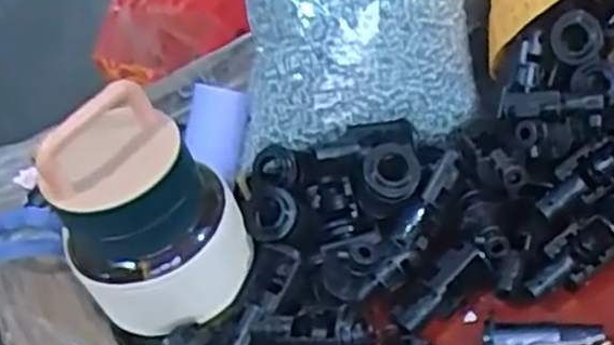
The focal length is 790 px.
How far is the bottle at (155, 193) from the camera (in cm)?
35.7
